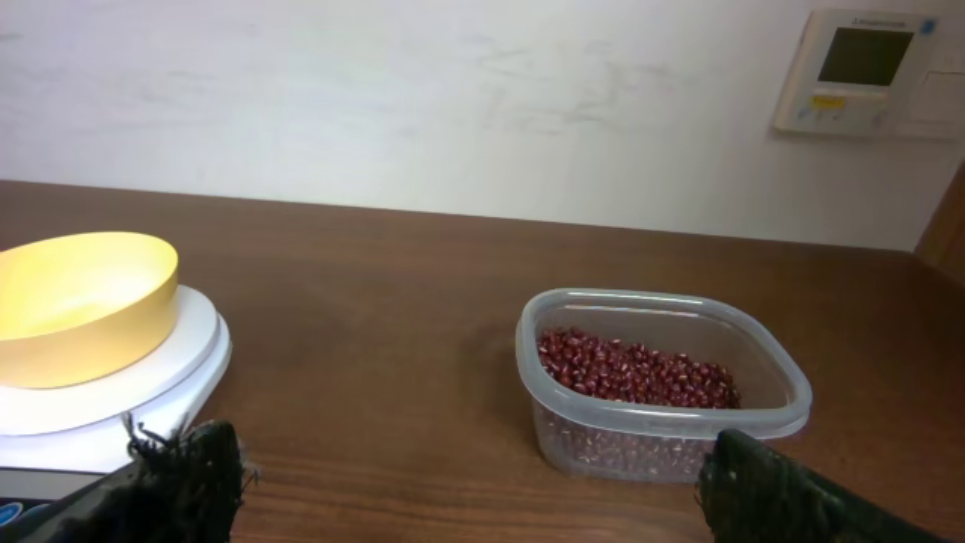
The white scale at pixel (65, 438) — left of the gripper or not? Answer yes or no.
Yes.
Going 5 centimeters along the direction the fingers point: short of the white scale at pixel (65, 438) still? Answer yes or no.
Yes.
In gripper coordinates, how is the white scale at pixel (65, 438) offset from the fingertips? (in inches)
left: 9, then down: 5, then forward: 5
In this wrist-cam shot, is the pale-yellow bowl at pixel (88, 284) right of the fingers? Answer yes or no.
No.
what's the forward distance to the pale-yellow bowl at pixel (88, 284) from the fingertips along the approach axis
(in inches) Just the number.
9
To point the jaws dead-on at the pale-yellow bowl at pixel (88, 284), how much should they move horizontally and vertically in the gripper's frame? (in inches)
left: 11, then down: 3
